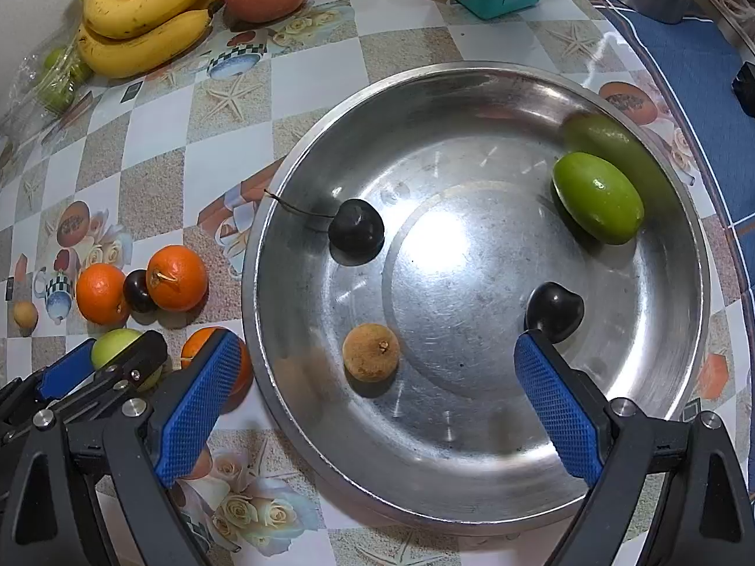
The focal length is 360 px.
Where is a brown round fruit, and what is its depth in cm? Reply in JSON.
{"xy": [371, 351], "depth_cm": 15.1}
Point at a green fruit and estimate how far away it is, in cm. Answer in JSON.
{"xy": [597, 198], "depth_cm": 15.2}
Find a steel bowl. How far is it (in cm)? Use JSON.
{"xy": [669, 300], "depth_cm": 14.4}
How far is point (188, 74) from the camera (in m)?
0.251
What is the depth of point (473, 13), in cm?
23.9
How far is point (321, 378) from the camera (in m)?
0.162
